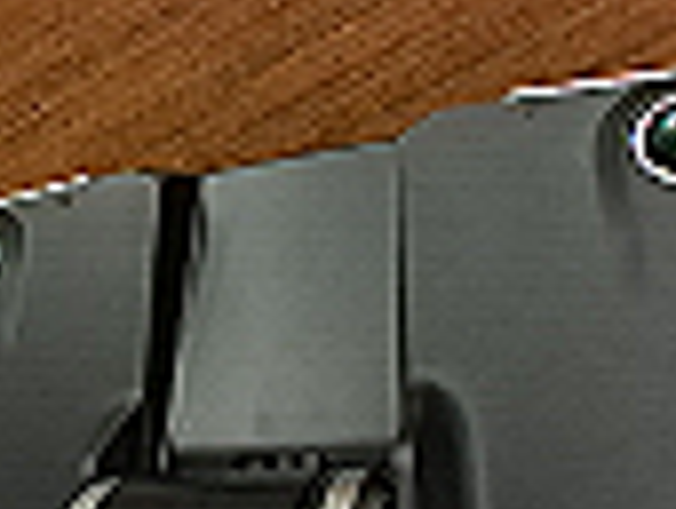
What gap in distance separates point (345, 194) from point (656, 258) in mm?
206

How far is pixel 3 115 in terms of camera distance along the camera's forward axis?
0.929 meters

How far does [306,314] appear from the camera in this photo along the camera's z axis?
1.621 feet

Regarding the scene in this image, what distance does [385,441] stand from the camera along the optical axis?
1.418 feet

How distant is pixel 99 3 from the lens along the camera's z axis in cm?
91.3

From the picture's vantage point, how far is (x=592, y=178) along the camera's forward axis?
0.424 m

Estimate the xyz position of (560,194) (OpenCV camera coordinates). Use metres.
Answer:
(0.133, -0.036, 0.428)

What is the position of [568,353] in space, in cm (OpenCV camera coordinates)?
(13.1, 5.7, 40.4)

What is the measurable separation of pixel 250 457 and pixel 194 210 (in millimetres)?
193

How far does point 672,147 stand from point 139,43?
67.3 centimetres

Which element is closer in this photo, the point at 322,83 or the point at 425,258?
the point at 425,258

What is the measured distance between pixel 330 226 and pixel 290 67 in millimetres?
357

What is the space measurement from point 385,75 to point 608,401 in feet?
1.542

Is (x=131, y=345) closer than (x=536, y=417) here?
No

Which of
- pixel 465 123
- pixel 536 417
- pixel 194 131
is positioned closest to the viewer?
pixel 536 417

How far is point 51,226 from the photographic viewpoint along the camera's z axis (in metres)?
0.568

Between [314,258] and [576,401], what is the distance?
0.200 meters

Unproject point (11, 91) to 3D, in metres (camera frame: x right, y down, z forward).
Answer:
(-0.413, -0.207, 0.921)

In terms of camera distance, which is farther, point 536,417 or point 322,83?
point 322,83

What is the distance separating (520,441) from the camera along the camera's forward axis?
39.7 cm

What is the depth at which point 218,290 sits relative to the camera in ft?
1.732

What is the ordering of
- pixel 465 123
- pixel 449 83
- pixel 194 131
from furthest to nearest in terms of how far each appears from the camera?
pixel 194 131, pixel 449 83, pixel 465 123

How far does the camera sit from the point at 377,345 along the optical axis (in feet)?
1.511
